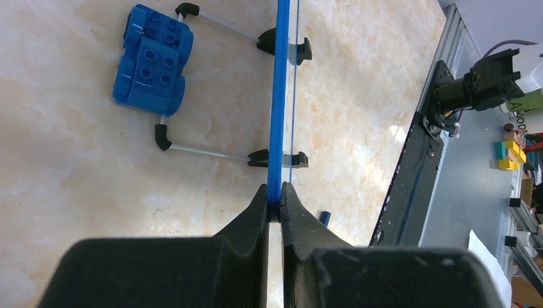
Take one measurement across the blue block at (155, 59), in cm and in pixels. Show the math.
True size ≈ 5.2 cm
Edge pixels: (124, 53), (183, 66)
Size in pixels = sqrt((183 - 124)^2 + (66 - 53)^2) = 60 px
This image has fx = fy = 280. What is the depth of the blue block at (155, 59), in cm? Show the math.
Distance = focal length * true size / size in pixels = 280 * 5.2 / 60 = 24.3 cm
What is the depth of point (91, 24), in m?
0.244
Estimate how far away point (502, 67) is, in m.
0.478
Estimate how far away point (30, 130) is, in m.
0.214
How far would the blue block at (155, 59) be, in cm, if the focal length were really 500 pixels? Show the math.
Distance = focal length * true size / size in pixels = 500 * 5.2 / 60 = 43.3 cm
